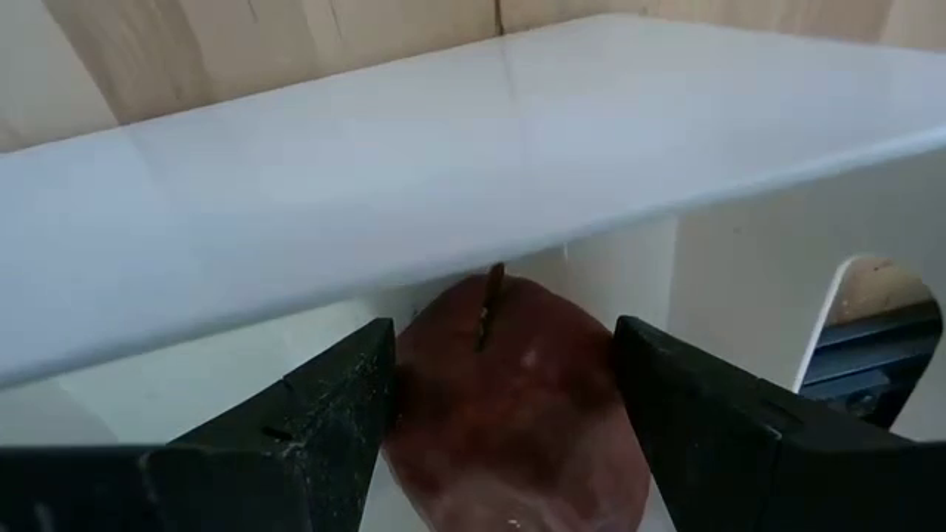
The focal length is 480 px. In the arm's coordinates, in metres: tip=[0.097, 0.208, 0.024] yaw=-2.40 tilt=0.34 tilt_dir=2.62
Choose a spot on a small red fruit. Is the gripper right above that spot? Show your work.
Small red fruit: at (509, 399)
Where the gripper would land: (519, 349)
Gap right in the picture ≈ -0.004 m
Gap up in the picture ≈ 0.004 m
Picture right, in the arm's axes = (cos(yaw), sin(yaw)) = (cos(-2.40), sin(-2.40)) = (-0.737, -0.675)
Picture up, in the arm's axes = (-sin(yaw), cos(yaw)) = (0.675, -0.737)
Move = gap right × picture right + gap up × picture up = -0.004 × (-0.737, -0.675) + 0.004 × (0.675, -0.737) = (0.006, 0.000) m
Goal = tip + move = (0.097, 0.208) + (0.006, 0.000) = (0.103, 0.208) m
Length of the move = √(0.006² + 0.000²) = 0.006 m
Lined up (within 0.02 m)? 0.006 < 0.02, so yes
